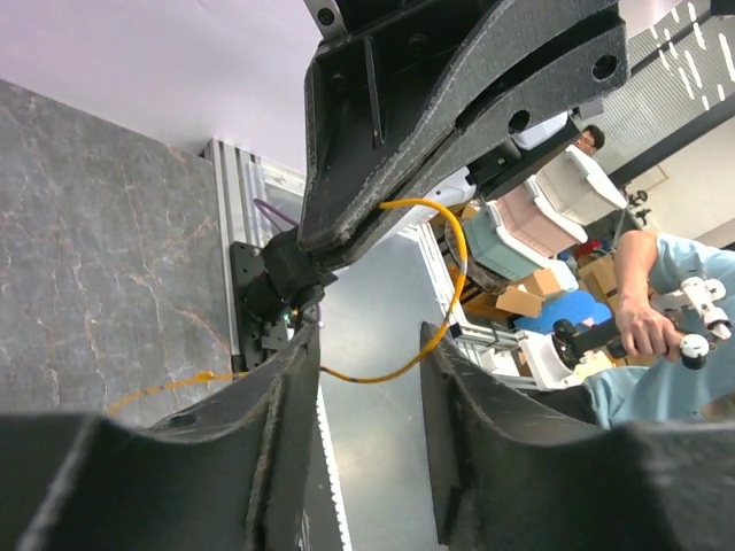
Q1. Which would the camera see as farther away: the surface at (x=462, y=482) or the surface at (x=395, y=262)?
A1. I'd go with the surface at (x=395, y=262).

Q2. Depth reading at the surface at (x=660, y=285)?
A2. The surface at (x=660, y=285) sits about 0.997 meters away.

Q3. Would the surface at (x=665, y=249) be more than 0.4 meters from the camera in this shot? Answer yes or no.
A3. yes

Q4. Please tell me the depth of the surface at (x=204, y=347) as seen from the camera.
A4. The depth is 0.529 meters.

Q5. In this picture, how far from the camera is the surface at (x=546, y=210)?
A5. Estimated at 1.432 meters.

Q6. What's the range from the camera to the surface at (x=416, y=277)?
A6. That's 0.967 meters.

